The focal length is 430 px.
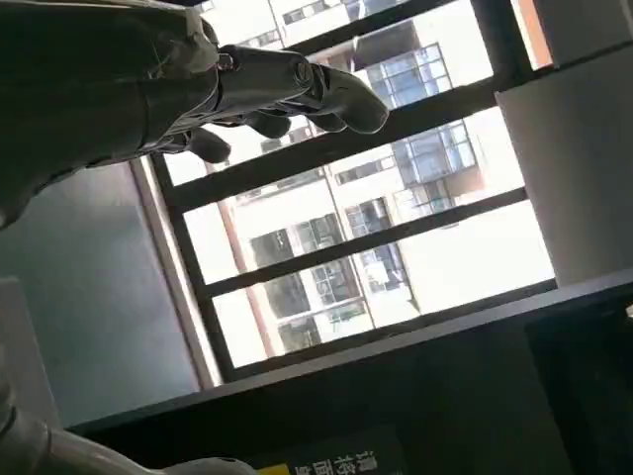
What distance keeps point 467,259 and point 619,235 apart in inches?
26.23

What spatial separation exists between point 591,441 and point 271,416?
0.684 ft

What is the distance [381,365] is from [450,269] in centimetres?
217.5

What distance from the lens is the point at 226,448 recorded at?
0.998 ft

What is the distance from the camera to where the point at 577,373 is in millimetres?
284

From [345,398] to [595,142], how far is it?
2.19 meters

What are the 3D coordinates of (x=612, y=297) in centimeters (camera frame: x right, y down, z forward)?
(19.0, 3.9, 28.6)

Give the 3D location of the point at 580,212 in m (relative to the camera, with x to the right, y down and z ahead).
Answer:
(1.187, -0.114, 2.001)

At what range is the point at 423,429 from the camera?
0.29 meters

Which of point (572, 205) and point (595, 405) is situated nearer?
point (595, 405)

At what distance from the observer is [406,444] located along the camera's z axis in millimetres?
290

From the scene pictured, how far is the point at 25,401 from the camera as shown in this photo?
322mm

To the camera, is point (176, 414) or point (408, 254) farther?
point (408, 254)

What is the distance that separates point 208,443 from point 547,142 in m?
2.19

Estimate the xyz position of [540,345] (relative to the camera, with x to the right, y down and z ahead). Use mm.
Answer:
(145, 71, 286)

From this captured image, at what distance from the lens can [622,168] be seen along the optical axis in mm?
1983

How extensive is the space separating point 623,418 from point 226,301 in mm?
2280

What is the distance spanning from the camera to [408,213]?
2425mm

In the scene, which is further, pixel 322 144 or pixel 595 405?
pixel 322 144

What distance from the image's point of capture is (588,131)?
2025 millimetres

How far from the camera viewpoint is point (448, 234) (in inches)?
93.49
